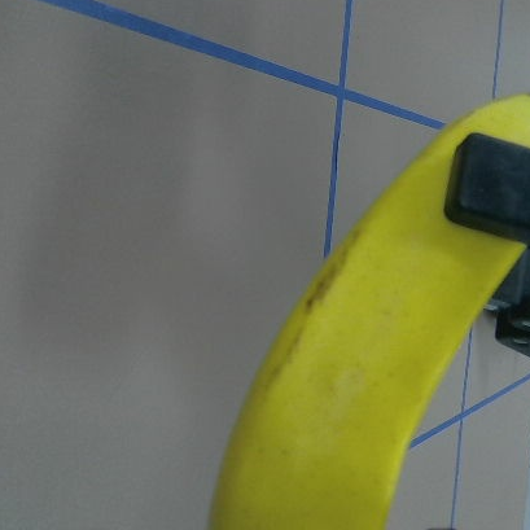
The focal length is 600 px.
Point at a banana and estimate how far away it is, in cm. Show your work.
Location: (358, 360)
Opposite edges: (313, 280), (456, 351)
Apparent size = √((456 − 313)² + (351 − 280)²) = 160 px
True size ≈ 4.3 cm
Depth = focal length × true size / apparent size = 600 × 4.3 / 160 = 16.1 cm
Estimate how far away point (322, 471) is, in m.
0.151
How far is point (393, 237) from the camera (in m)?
0.165
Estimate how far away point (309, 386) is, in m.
0.155
